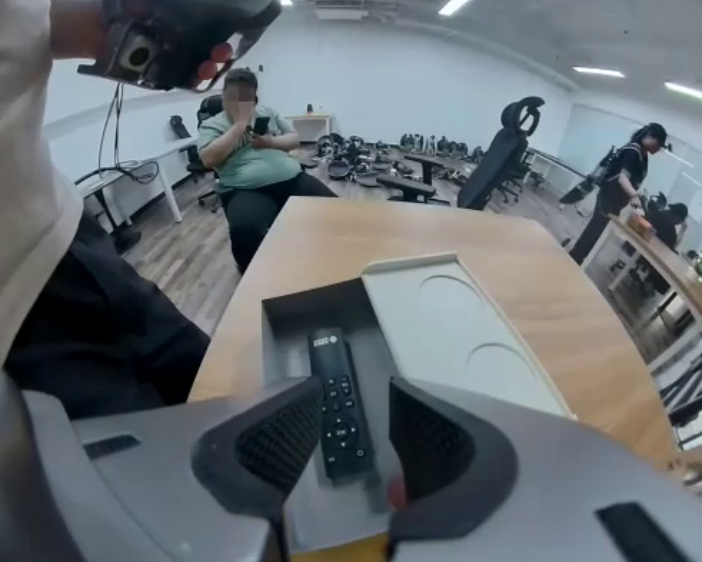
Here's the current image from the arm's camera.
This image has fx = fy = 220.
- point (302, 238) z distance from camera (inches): 17
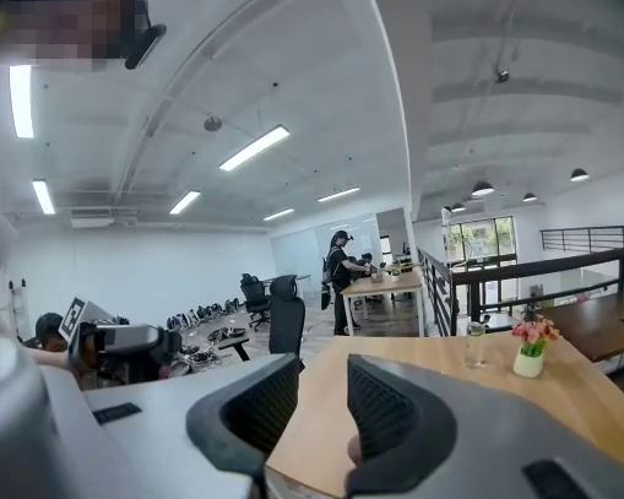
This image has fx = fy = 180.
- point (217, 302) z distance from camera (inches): 205
